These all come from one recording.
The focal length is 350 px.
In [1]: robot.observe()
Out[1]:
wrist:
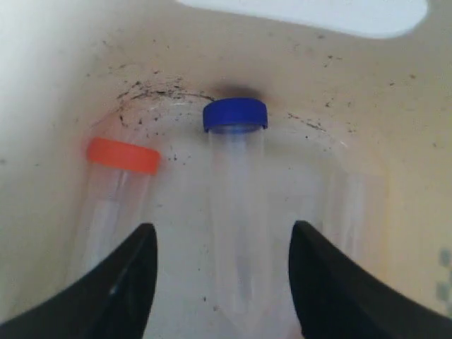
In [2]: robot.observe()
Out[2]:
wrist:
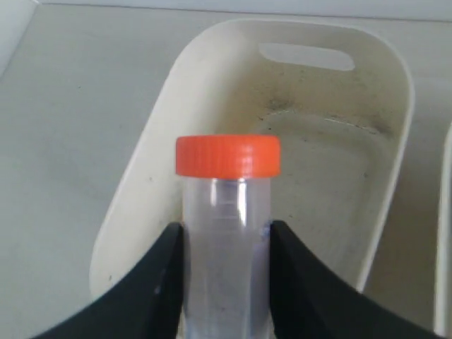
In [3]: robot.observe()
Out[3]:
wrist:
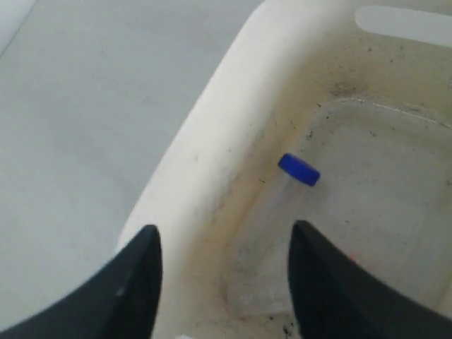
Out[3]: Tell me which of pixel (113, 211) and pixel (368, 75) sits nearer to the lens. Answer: pixel (368, 75)
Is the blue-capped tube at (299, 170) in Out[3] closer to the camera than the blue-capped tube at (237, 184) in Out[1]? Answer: No.
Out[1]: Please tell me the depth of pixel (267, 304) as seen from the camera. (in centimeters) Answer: 17.8
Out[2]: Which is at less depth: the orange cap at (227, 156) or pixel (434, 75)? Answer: orange cap at (227, 156)
